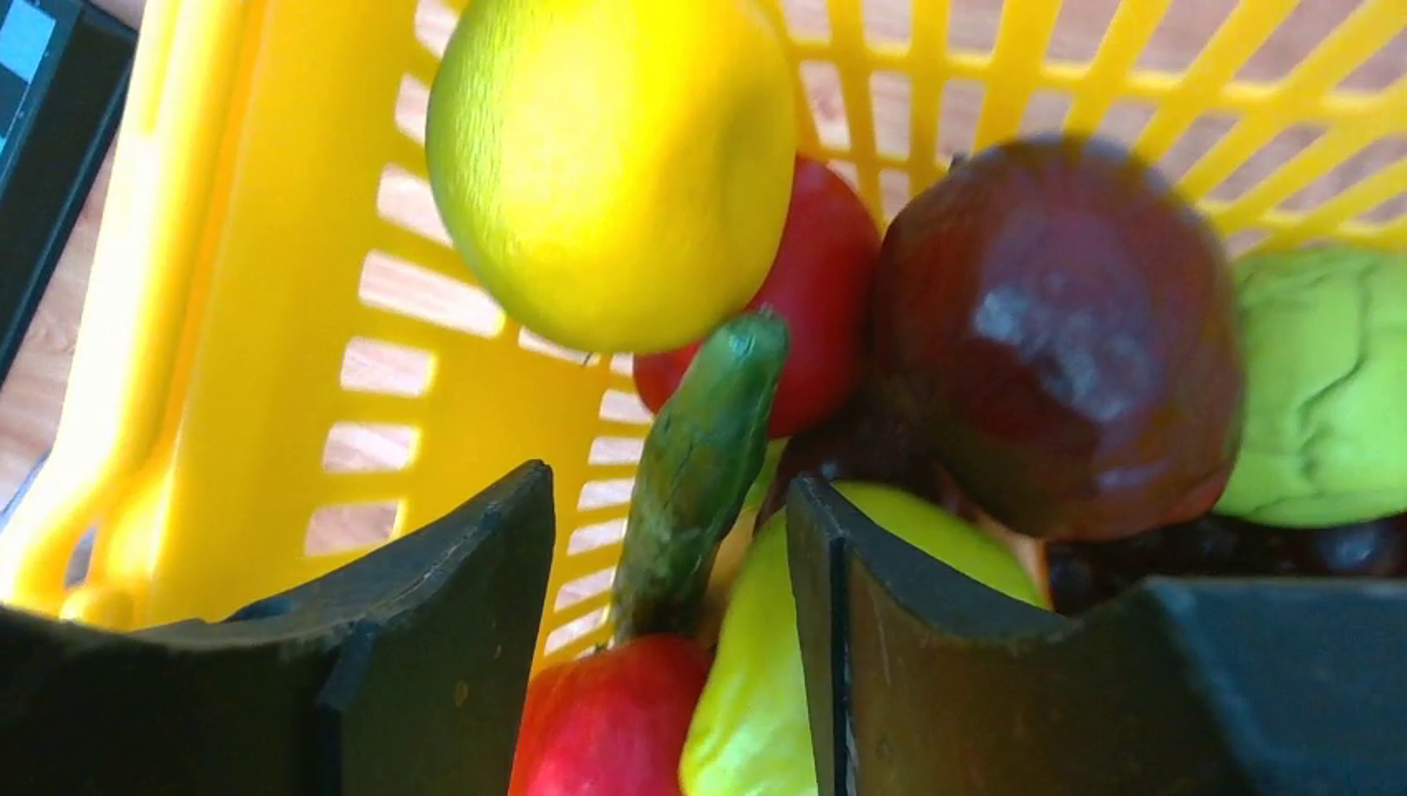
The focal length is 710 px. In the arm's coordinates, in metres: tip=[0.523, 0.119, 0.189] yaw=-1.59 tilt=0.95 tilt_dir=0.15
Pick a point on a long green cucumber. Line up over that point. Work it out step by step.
Long green cucumber: pixel (705, 443)
Spot straight below the gripper: (676, 477)
Gap right in the image ≈ 0.009 m
Gap up in the image ≈ 0.008 m
Image right, in the arm's axes = (cos(yaw), sin(yaw)) = (cos(-1.59), sin(-1.59)) = (-0.019, -1.000)
Image up, in the arm's axes = (-sin(yaw), cos(yaw)) = (1.000, -0.019)
Move = gap right × image right + gap up × image up = 0.009 × (-0.019, -1.000) + 0.008 × (1.000, -0.019) = (0.008, -0.009) m
New position = tip + move = (0.523, 0.119) + (0.008, -0.009) = (0.531, 0.110) m
Distance to move = √(0.008² + (-0.009)²) = 0.012 m
Already lined up (within 0.02 m)? 0.012 < 0.02, so yes
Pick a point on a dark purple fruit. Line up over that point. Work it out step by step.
Dark purple fruit: pixel (1057, 335)
Spot straight below the gripper: (676, 477)
Gap right in the image ≈ 0.075 m
Gap up in the image ≈ 0.027 m
Image right, in the arm's axes = (cos(yaw), sin(yaw)) = (cos(-1.59), sin(-1.59)) = (-0.019, -1.000)
Image up, in the arm's axes = (-sin(yaw), cos(yaw)) = (1.000, -0.019)
Move = gap right × image right + gap up × image up = 0.075 × (-0.019, -1.000) + 0.027 × (1.000, -0.019) = (0.026, -0.076) m
New position = tip + move = (0.523, 0.119) + (0.026, -0.076) = (0.549, 0.043) m
Distance to move = √(0.026² + (-0.076)²) = 0.080 m
Already lined up (within 0.02 m)? 0.080 ≥ 0.02, so no
